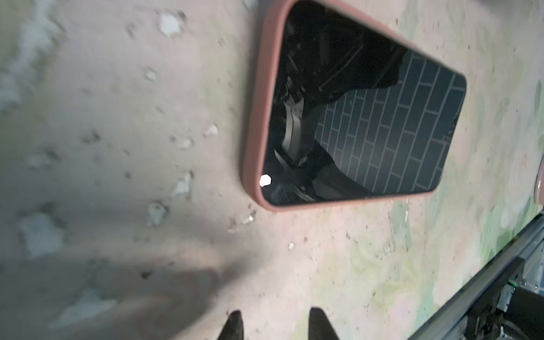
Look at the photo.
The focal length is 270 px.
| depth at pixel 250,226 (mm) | 108 |
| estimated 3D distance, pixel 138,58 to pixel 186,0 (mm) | 22 |
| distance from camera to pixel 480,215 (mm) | 281 |
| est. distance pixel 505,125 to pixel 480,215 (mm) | 92 |
